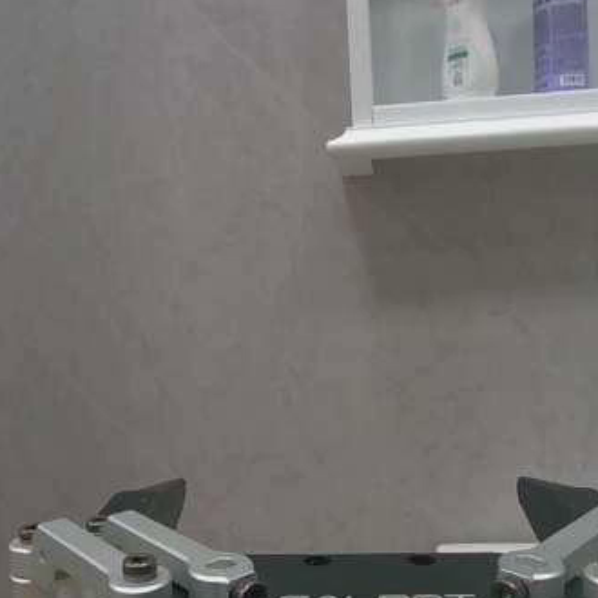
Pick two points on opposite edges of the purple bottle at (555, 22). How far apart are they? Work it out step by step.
True size: about 4.1 cm
Endpoints: (535, 22), (586, 22)
Size in the image = 586 - 535 = 51 px
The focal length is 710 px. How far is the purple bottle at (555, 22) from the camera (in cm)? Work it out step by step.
Distance from the camera = focal length * true size / size in the image = 710 * 4.1 / 51 = 57.1 cm
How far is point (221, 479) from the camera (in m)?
0.726
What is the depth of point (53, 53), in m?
0.710
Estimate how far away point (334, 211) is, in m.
0.688
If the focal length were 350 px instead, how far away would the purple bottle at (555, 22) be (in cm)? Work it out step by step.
Distance from the camera = focal length * true size / size in the image = 350 * 4.1 / 51 = 28.1 cm
